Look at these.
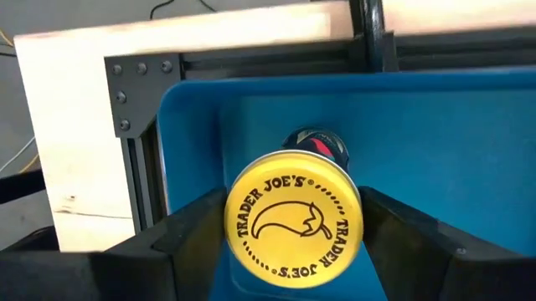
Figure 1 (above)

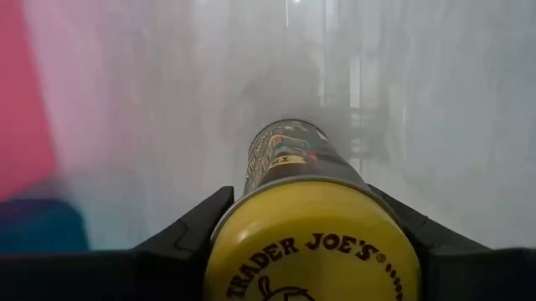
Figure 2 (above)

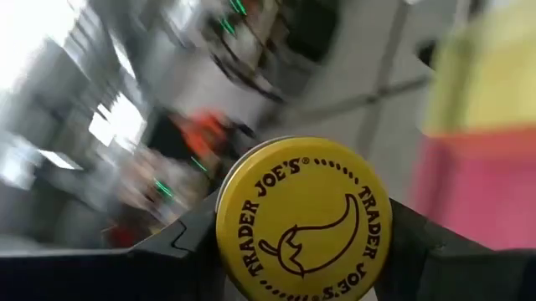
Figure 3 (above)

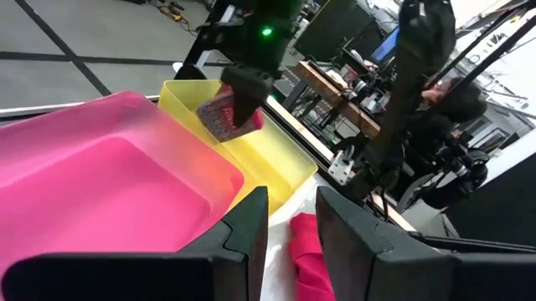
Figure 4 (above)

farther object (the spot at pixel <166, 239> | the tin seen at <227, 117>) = The tin seen at <227, 117>
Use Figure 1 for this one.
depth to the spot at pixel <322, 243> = 8.9 cm
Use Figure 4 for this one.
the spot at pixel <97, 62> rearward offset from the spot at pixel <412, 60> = 140.3 cm
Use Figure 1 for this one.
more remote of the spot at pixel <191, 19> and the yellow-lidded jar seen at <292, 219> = The spot at pixel <191, 19>
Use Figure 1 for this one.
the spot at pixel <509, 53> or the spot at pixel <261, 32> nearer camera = The spot at pixel <509, 53>
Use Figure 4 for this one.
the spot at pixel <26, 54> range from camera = 153.0 cm
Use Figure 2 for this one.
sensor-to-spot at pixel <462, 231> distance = 18.8 cm
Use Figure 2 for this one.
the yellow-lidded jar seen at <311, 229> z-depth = 5.9 cm
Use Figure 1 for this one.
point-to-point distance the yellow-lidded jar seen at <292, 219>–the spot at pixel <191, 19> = 18.2 cm
